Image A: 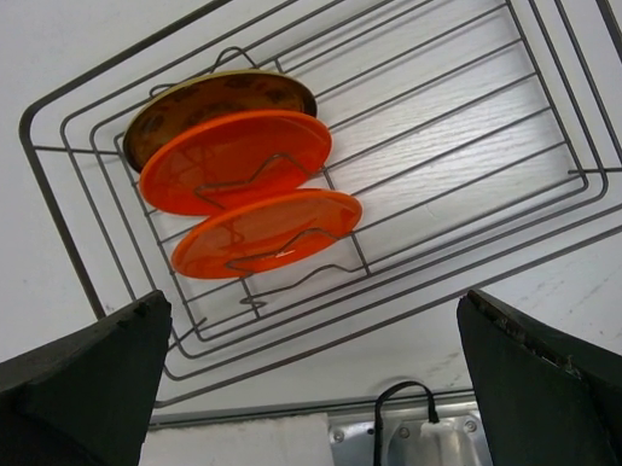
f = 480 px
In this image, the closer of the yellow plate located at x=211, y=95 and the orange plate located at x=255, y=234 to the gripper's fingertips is the orange plate.
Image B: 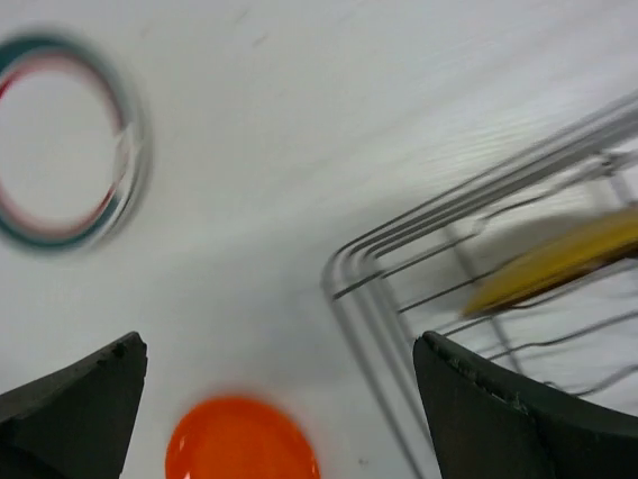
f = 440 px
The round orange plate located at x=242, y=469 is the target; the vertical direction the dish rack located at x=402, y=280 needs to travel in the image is down.
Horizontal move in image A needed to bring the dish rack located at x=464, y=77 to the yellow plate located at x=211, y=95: left.
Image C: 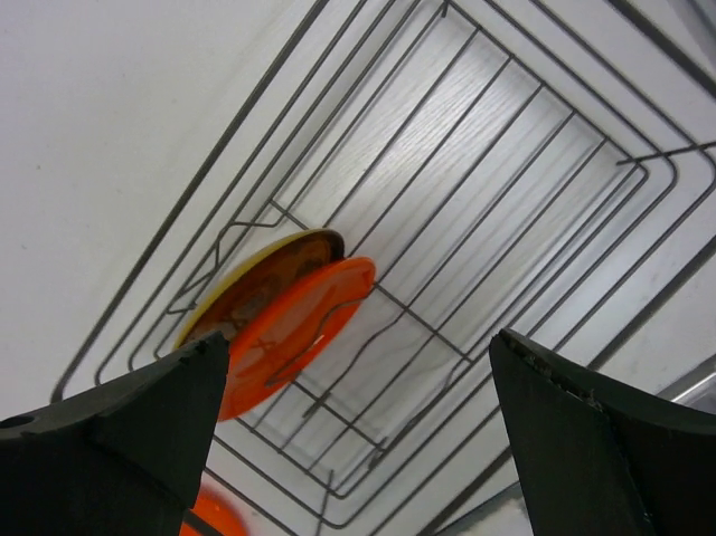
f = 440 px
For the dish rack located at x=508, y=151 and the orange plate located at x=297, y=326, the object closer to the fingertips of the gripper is the orange plate.
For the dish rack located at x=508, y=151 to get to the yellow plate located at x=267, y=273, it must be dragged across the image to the left.
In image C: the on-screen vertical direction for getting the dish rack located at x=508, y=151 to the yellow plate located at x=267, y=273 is down
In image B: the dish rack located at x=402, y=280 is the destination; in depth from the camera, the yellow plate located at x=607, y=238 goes farther
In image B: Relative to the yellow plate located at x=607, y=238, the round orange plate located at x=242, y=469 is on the left in the image.
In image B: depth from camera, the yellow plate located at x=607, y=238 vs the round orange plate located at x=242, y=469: closer
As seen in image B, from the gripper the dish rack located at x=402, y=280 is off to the right.
